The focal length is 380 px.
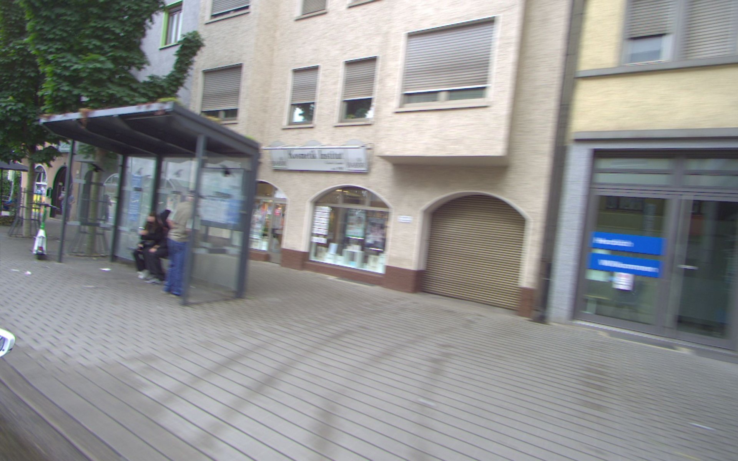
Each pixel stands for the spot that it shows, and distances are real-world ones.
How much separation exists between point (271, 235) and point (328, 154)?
3447mm

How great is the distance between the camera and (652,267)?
705 centimetres

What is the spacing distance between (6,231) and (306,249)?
423 inches

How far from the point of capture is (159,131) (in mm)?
6513

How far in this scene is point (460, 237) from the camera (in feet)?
30.5

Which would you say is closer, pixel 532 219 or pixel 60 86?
pixel 532 219

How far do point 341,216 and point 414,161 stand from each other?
263 inches

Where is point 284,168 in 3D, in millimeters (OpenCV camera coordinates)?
(-2613, -2120, 11508)

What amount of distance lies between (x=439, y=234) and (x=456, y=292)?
145 cm

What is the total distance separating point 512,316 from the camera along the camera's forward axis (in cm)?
795

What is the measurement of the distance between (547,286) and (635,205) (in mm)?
7861

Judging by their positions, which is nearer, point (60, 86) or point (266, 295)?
point (266, 295)

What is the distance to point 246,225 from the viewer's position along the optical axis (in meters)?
6.58

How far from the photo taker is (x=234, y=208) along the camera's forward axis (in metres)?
6.71

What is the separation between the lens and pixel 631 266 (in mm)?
7188

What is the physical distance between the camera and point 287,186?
38.1 feet

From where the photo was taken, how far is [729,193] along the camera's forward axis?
6.51 m

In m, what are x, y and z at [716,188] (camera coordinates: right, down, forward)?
(6.05, -0.87, 6.63)

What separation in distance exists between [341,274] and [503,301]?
432cm

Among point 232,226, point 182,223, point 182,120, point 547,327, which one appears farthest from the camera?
point 547,327

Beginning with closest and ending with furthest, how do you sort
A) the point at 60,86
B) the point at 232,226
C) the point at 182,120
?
the point at 182,120
the point at 232,226
the point at 60,86

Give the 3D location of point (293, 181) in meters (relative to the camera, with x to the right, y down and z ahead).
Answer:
(-2.35, -1.74, 11.48)

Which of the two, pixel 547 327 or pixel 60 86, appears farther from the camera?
pixel 60 86
